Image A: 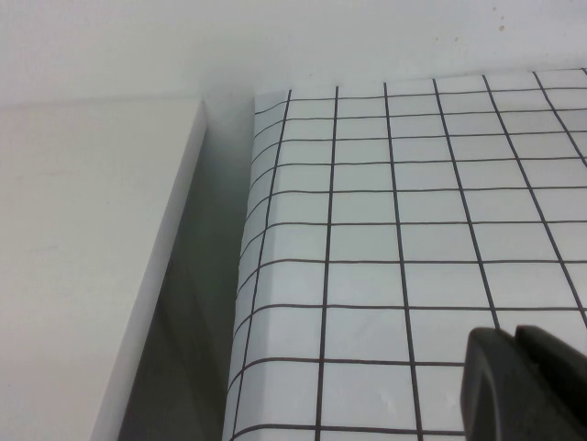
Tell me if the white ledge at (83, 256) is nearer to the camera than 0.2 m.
No
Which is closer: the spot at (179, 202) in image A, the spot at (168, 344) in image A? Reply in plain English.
The spot at (179, 202) in image A is closer to the camera.
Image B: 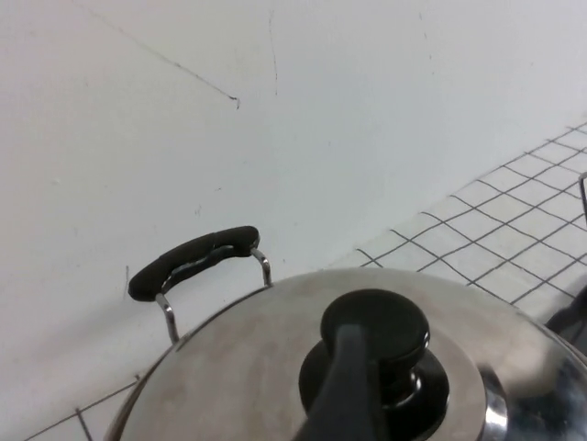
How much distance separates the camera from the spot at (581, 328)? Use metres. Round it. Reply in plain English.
Close to 0.43 m.
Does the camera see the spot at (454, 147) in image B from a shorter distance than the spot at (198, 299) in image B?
No
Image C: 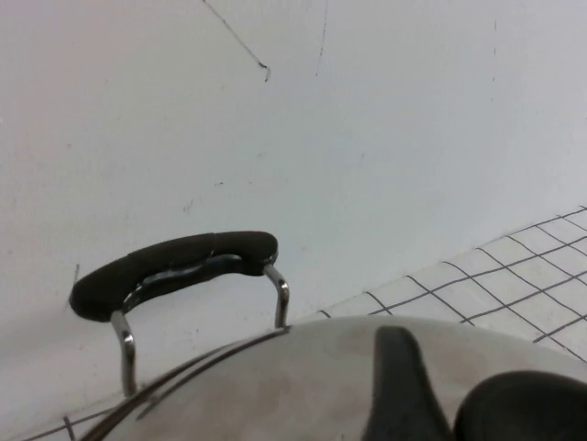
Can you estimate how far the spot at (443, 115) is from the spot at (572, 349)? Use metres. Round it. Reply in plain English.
About 0.20 m, straight-line.
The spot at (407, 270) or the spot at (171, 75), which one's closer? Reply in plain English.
The spot at (171, 75) is closer to the camera.
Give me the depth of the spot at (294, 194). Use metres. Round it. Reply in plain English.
Its depth is about 0.39 m.
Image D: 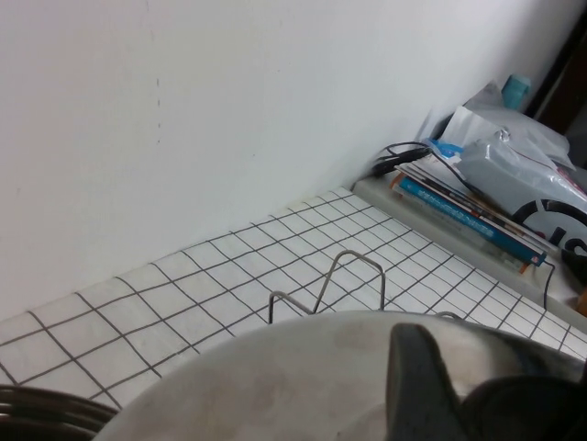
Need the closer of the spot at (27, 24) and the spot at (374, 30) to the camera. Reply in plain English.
The spot at (27, 24).
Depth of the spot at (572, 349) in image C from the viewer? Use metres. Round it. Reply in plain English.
Roughly 0.42 m.
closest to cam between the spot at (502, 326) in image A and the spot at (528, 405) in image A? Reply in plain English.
the spot at (528, 405) in image A
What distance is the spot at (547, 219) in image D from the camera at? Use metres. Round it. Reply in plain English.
Roughly 0.93 m from the viewpoint.
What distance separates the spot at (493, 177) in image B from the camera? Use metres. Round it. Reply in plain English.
Around 0.67 m.
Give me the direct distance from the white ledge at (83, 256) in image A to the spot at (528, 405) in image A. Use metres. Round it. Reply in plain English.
Just about 0.34 m.
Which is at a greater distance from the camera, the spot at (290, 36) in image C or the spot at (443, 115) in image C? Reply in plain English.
The spot at (443, 115) in image C sits farther back.
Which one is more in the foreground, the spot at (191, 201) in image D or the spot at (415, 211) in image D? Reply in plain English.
Pretty sure it's the spot at (191, 201) in image D.
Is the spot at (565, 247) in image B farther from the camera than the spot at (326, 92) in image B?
Yes
